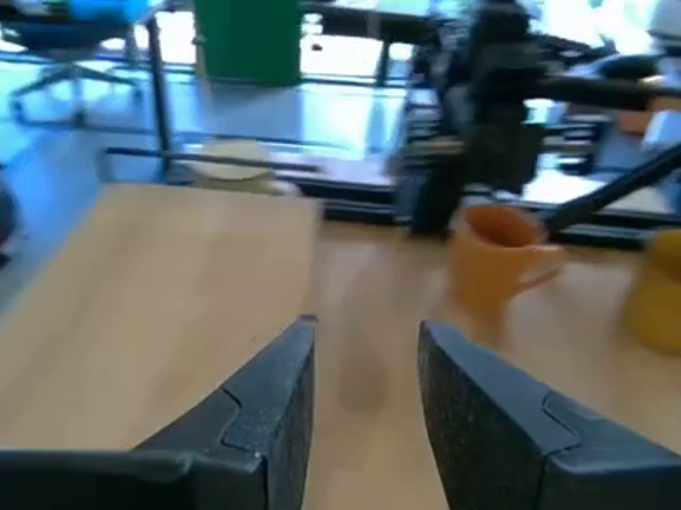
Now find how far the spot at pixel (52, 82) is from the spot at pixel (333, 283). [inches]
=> About 118.6 inches
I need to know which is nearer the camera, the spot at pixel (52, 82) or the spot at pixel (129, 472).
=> The spot at pixel (129, 472)
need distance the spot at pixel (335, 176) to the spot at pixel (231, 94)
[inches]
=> About 98.1 inches
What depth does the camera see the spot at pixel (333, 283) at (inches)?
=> About 25.0 inches
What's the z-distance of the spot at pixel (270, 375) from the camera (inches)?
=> About 3.1 inches
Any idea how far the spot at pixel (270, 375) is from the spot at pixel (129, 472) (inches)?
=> About 1.8 inches
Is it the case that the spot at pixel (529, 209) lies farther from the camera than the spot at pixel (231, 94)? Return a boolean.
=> False
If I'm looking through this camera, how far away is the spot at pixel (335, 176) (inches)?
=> About 31.7 inches
